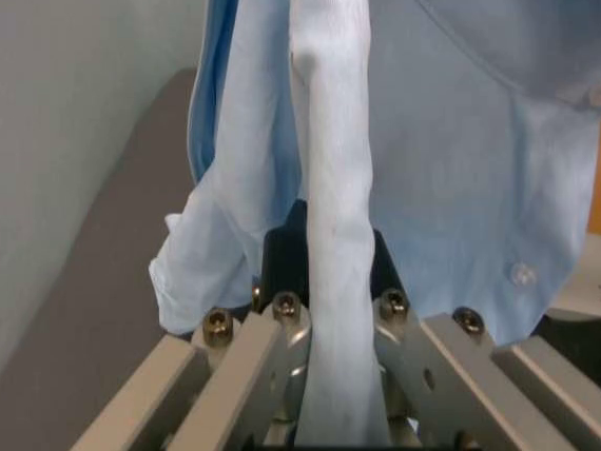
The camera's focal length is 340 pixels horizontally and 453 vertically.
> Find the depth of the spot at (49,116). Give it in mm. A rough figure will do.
558 mm
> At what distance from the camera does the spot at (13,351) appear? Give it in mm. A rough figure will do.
513 mm
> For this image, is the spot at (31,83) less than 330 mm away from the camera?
nope
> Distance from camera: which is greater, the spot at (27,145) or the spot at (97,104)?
the spot at (97,104)
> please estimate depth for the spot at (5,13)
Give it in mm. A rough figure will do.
485 mm
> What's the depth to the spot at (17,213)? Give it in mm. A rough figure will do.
513 mm
